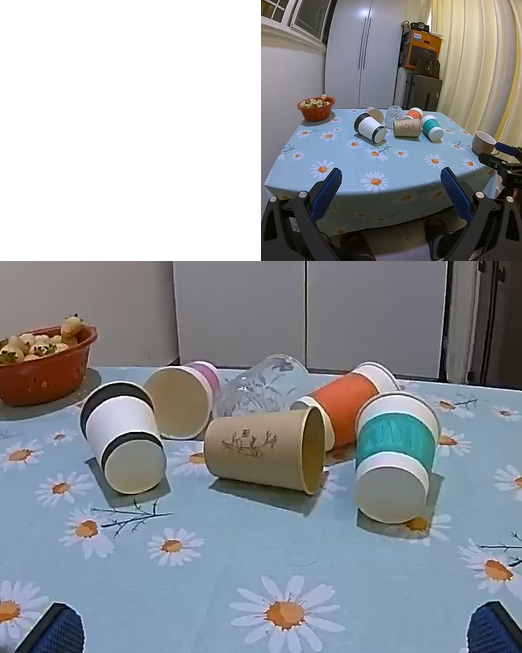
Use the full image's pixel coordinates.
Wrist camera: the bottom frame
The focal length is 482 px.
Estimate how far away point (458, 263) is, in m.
1.430
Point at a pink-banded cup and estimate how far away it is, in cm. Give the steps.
Pixel: (183, 399)
Edges: (177, 365), (197, 435)
Apparent size = sqrt((197 - 177)^2 + (435 - 365)^2) = 73 px
Real size: about 7.3 cm
Distance from the camera = focal length * real size / apparent size = 482 * 7.3 / 73 = 48.2 cm
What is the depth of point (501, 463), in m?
0.432
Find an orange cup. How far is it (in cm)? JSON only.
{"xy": [344, 402], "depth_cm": 43.0}
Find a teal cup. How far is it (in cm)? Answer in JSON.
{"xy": [395, 457], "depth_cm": 33.2}
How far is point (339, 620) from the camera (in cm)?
27.6
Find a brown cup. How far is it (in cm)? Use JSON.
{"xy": [265, 447], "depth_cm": 36.8}
